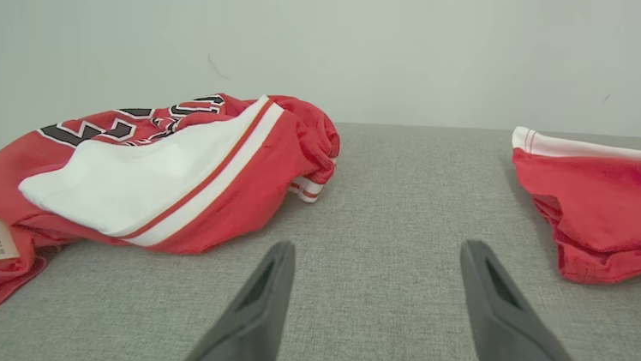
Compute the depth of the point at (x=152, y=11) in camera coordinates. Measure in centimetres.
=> 62.6 centimeters
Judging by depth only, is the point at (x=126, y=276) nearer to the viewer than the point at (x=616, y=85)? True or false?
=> True
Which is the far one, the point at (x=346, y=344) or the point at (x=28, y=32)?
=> The point at (x=28, y=32)
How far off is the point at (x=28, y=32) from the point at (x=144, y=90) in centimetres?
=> 17.6 centimeters
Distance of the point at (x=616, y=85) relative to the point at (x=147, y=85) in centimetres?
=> 67.1 centimeters
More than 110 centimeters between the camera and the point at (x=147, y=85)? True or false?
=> False
